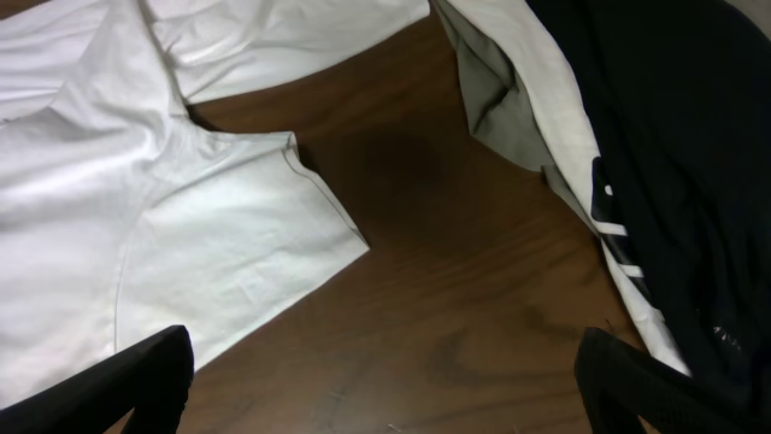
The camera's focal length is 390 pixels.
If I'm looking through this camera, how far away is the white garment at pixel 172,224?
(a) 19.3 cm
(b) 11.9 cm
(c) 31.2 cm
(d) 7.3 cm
(c)
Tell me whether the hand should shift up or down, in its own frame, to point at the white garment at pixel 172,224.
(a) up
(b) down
(b)
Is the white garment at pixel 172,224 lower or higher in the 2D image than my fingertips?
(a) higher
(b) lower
(a)
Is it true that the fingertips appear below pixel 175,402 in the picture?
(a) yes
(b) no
(b)
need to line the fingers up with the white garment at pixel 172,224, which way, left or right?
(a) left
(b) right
(a)
